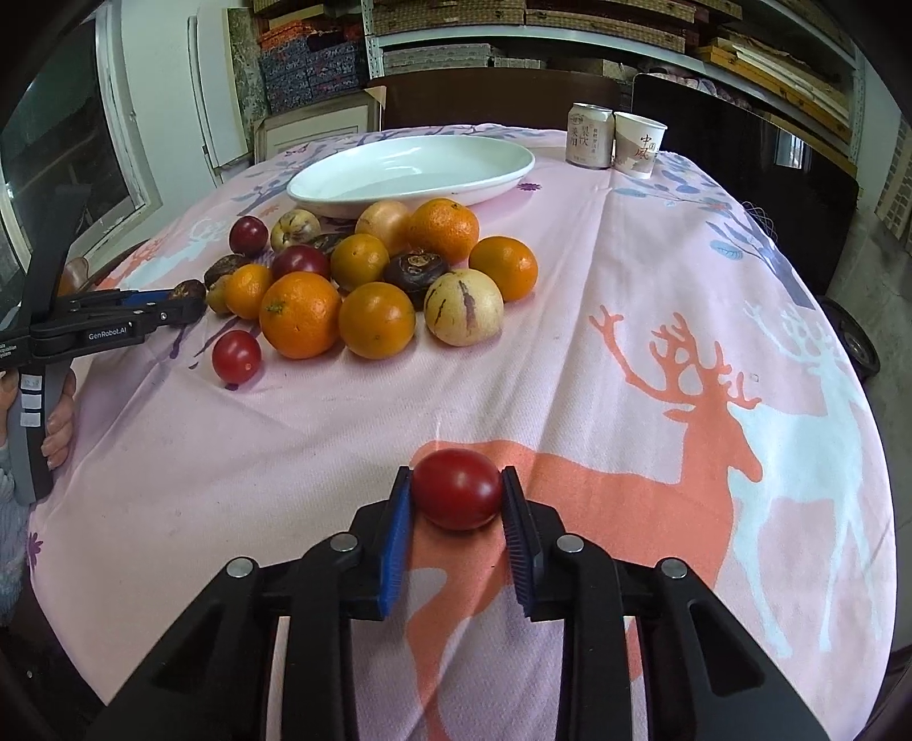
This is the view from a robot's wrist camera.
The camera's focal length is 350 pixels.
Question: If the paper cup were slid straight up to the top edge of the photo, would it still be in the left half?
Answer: no

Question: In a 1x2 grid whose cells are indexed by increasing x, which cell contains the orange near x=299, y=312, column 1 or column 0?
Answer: column 0

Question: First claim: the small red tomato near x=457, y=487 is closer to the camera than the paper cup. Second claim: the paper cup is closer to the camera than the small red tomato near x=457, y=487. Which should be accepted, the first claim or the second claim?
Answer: the first claim

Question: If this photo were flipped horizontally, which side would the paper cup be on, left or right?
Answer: left

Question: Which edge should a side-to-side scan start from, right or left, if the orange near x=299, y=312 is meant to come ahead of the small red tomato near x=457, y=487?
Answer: left

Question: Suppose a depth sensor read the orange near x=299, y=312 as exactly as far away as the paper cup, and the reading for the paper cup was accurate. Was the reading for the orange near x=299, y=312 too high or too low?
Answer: too high

